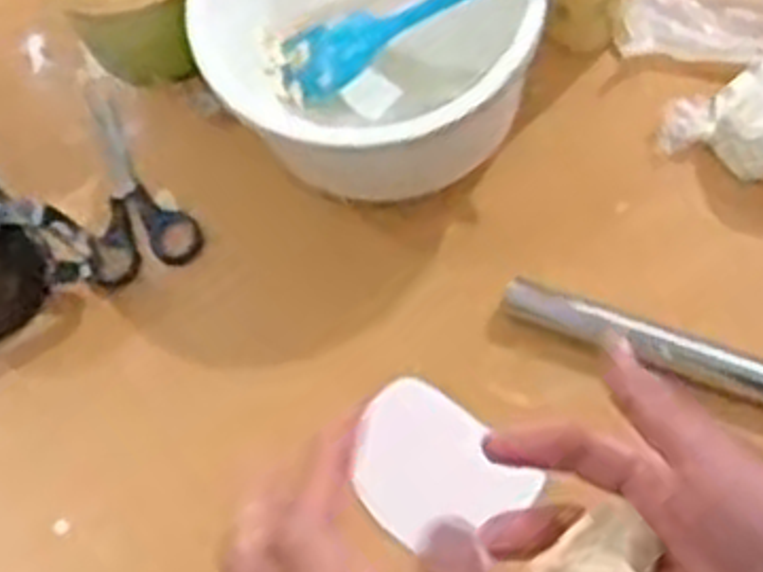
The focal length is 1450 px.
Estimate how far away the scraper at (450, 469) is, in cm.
84.0
